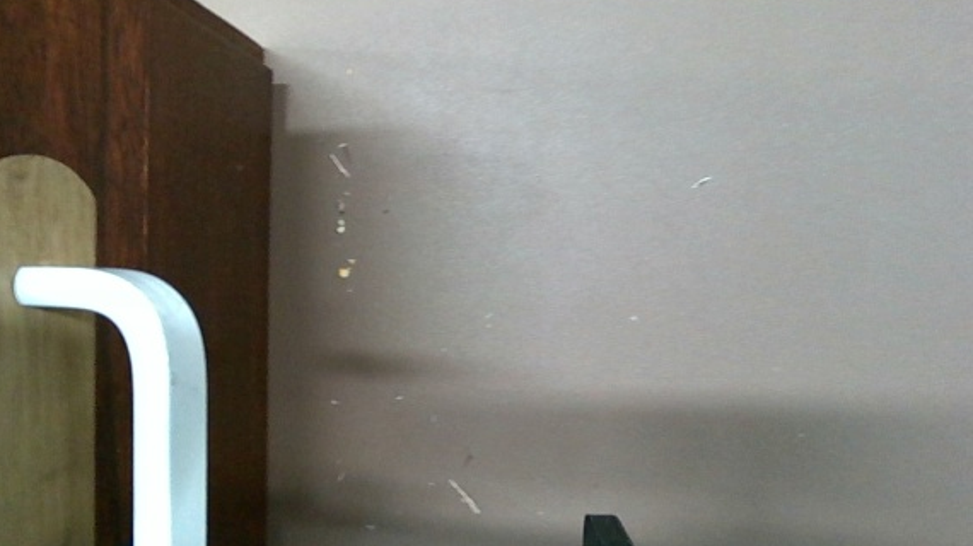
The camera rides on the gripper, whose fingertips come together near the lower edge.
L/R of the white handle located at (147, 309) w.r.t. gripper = left
